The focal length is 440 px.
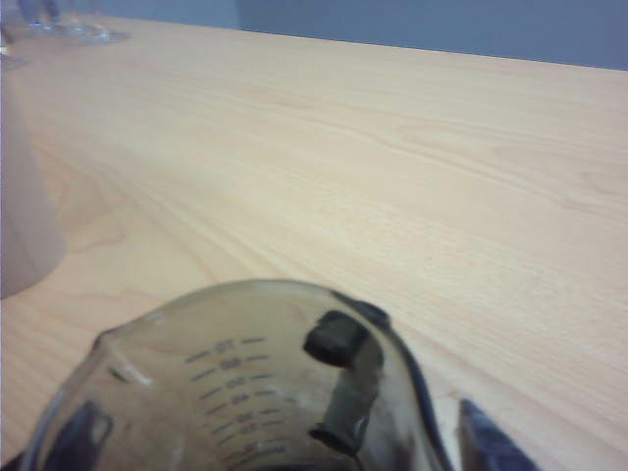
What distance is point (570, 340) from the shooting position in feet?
0.48

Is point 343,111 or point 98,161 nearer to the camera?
point 98,161

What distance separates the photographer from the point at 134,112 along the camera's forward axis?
0.38 m

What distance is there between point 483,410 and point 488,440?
0.05m

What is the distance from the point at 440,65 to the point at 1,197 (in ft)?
1.21

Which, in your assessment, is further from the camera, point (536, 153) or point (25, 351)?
point (536, 153)

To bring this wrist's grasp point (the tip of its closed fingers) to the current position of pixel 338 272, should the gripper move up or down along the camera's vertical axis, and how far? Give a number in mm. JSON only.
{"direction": "up", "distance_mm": 21}

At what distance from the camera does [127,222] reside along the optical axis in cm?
23.1

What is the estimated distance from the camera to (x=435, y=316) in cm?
16.1

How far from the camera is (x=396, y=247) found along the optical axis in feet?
0.64

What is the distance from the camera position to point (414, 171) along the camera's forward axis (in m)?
0.25

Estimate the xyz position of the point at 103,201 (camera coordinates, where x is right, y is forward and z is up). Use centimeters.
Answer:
(-12.1, 25.2, 1.8)

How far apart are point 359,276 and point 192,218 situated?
98mm

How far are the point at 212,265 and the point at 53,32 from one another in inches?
30.30

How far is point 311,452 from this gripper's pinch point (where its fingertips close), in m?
0.03

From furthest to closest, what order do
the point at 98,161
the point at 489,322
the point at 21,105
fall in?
the point at 21,105
the point at 98,161
the point at 489,322

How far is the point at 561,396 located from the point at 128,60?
1.864 ft

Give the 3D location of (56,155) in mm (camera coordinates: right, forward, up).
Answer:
(-183, 311, 55)

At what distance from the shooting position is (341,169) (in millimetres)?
262

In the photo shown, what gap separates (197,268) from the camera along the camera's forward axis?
0.638ft

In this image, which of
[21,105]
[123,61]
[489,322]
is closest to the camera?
[489,322]

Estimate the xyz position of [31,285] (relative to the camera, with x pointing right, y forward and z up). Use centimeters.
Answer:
(-12.5, 19.4, -2.2)

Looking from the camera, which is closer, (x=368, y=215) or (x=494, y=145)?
(x=368, y=215)

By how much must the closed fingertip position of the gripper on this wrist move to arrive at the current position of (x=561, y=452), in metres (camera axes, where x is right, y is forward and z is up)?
(0.073, 0.022, -0.020)

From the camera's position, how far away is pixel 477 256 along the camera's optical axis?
18.7cm

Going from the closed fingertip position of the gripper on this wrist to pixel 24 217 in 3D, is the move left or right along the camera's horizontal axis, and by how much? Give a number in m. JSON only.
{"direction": "left", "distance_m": 0.113}

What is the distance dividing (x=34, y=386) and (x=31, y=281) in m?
0.06
